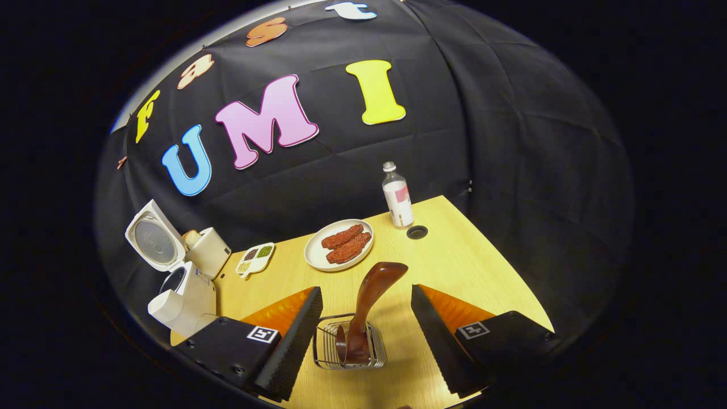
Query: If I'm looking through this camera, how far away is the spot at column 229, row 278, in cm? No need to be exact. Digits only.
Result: 47
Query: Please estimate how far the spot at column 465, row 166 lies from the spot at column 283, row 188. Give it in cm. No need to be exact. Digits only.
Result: 76
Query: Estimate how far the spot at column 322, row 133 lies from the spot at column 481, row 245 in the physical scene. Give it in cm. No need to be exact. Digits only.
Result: 60
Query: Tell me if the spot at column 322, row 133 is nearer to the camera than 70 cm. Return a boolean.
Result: true
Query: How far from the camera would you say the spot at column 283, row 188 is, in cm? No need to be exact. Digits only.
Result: 62
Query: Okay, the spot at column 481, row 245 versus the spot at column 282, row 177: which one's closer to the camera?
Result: spot at column 481, row 245
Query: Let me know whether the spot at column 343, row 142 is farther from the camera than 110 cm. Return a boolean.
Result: false
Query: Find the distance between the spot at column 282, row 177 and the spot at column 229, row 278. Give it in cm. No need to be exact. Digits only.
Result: 47
